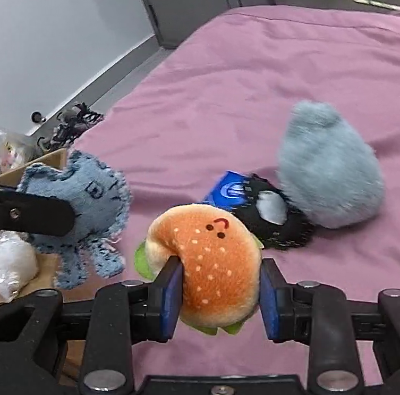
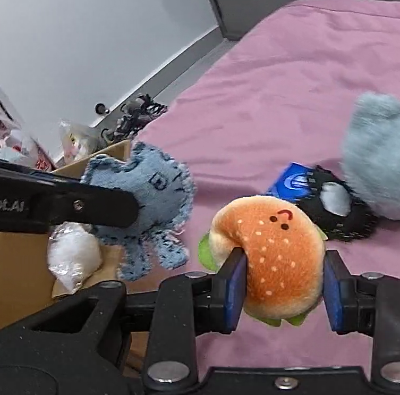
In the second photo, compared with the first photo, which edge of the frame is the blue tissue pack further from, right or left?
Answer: Left
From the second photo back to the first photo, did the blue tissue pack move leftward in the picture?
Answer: Yes
